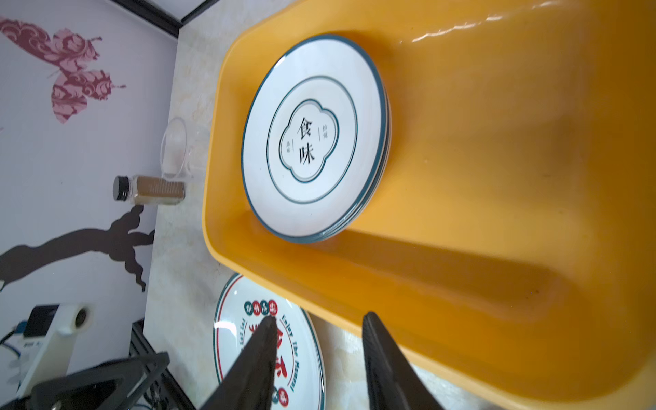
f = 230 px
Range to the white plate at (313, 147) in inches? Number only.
9.6
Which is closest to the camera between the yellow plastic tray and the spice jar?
yellow plastic tray
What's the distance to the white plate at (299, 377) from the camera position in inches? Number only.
10.5
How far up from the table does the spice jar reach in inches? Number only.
4.2
